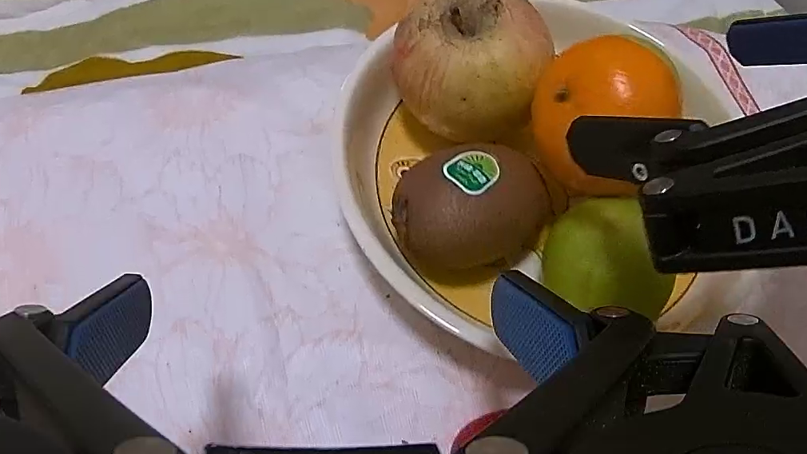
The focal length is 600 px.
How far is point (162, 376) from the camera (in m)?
0.214
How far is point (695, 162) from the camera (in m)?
0.116
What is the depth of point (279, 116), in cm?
29.4
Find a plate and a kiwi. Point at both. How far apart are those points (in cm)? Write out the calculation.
Plate: at (382, 141), depth ≈ 27.1 cm
Kiwi: at (471, 205), depth ≈ 20.8 cm
Gap in the image plane ≈ 3.5 cm
Depth gap = 27.1 - 20.8 = 6.3 cm
Total distance = sqrt(gap in the image plane^2 + depth gap^2) = sqrt(3.5^2 + 6.3^2) = 7.2 cm
